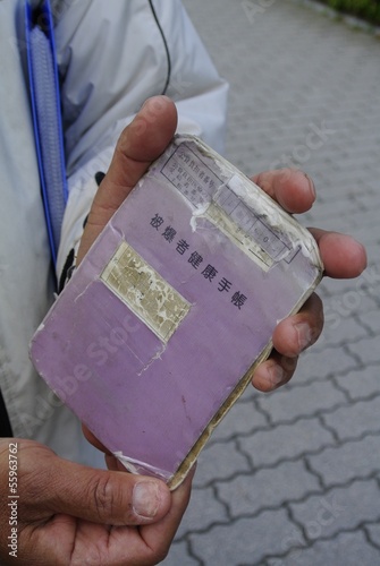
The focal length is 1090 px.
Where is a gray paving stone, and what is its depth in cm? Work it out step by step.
Position in the image: (267, 488)
Opposite edges: (220, 499), (314, 476)
Size in pixels = √((314 - 220)² + (499 - 476)²) = 97 px
True size ≈ 20.0 cm
Distance = focal length · true size / size in pixels = 1090 · 20.0 / 97 = 224.7 cm
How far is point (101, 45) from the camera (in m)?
1.407
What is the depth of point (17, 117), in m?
1.322
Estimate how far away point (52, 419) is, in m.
1.403
